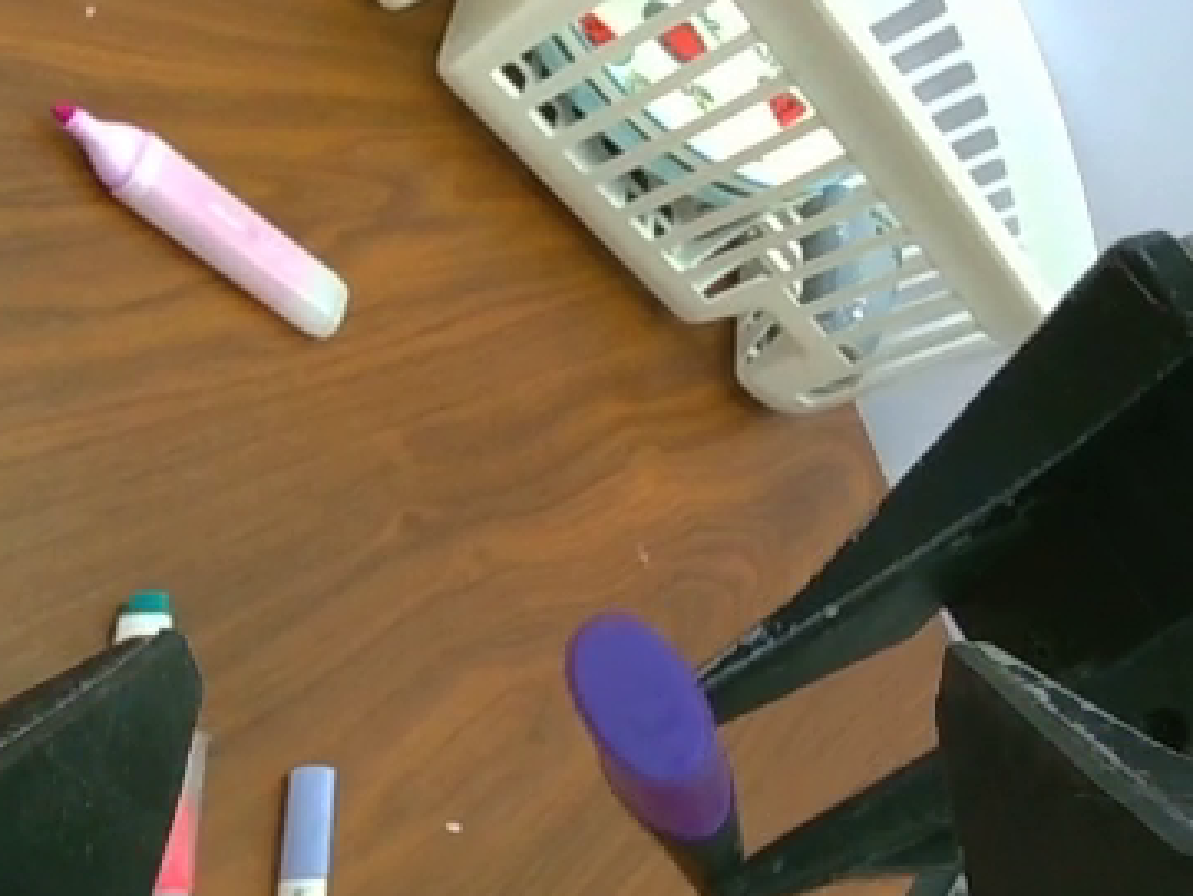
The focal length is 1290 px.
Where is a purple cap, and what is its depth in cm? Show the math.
Position in the image: (636, 695)
Endpoints: (599, 750), (705, 704)
Apparent span = √((705 - 599)² + (750 - 704)²) = 116 px
Actual span ≈ 1.5 cm
Distance = focal length · actual span / apparent span = 1290 · 1.5 / 116 = 16.7 cm
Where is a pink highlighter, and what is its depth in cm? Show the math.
Position in the image: (137, 166)
Endpoints: (59, 106), (338, 323)
Apparent span = √((338 - 59)² + (323 - 106)²) = 353 px
Actual span ≈ 10.1 cm
Distance = focal length · actual span / apparent span = 1290 · 10.1 / 353 = 36.9 cm
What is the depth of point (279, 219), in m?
0.422
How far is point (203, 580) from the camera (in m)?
0.351
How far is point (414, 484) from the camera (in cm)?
43.2
